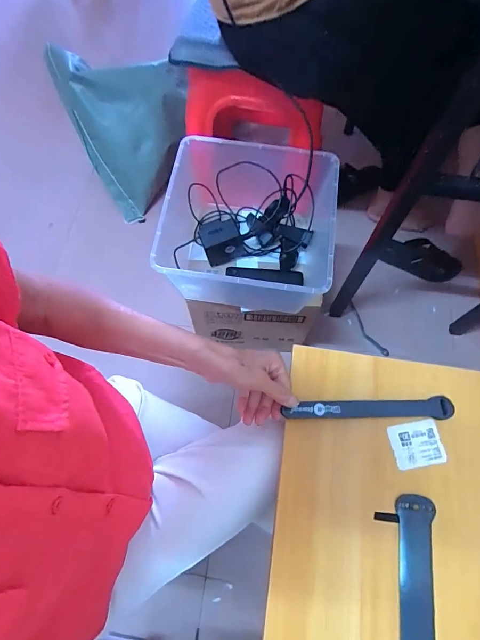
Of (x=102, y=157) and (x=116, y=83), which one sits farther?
(x=102, y=157)

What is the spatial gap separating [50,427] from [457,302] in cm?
108.7

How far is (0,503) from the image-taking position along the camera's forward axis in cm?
20.4

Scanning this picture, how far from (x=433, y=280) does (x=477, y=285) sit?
0.120m

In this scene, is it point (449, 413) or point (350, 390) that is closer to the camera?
point (449, 413)

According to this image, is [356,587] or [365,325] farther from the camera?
[365,325]

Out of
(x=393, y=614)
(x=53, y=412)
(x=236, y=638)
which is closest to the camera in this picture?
(x=53, y=412)

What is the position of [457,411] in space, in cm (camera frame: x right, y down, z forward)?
(26.5, 11.4, 40.4)

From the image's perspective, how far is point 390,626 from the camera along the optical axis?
0.310 metres

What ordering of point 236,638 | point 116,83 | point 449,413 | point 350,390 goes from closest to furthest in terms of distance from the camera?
point 449,413 < point 350,390 < point 236,638 < point 116,83

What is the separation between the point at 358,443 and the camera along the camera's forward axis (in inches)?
15.31

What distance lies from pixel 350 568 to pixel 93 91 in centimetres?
122.1

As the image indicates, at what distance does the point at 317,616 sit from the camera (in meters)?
0.324

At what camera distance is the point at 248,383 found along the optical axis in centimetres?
36.8

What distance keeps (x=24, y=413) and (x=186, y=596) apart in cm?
75.9

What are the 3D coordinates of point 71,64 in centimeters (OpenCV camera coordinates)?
(-47.0, -70.5, 103.6)

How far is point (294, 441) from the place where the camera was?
1.310ft

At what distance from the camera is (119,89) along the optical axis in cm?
100.4

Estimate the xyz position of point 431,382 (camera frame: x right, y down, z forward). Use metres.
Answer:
(0.239, 0.081, 0.420)

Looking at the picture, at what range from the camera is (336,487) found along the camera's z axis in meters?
0.375

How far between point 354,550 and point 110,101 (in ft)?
3.830

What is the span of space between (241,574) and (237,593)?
38mm

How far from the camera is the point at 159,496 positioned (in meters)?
0.410
